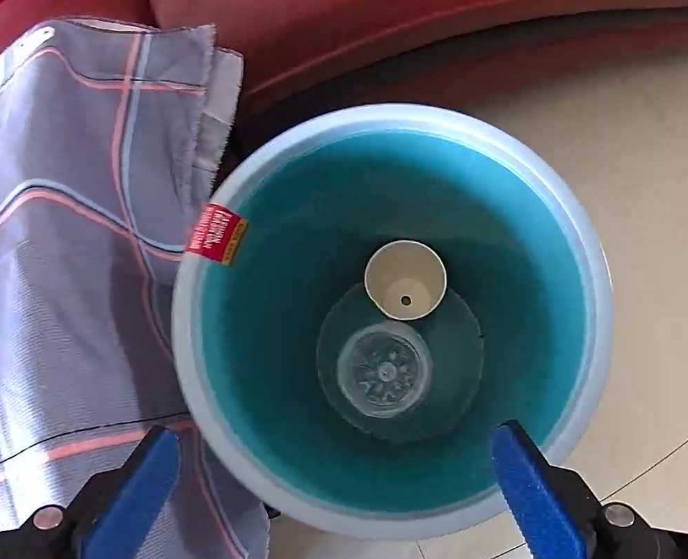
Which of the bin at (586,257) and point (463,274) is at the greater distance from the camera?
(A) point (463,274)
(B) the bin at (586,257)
A

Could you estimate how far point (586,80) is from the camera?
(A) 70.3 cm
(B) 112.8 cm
A

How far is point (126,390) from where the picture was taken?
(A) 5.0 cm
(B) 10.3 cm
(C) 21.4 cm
C

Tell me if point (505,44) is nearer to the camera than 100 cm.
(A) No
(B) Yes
B

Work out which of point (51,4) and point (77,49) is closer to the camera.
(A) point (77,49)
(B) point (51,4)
A

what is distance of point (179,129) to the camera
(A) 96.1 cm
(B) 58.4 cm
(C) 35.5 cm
C

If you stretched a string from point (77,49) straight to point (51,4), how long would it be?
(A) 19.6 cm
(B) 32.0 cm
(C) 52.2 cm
B

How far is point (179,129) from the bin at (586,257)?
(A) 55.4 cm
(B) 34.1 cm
B

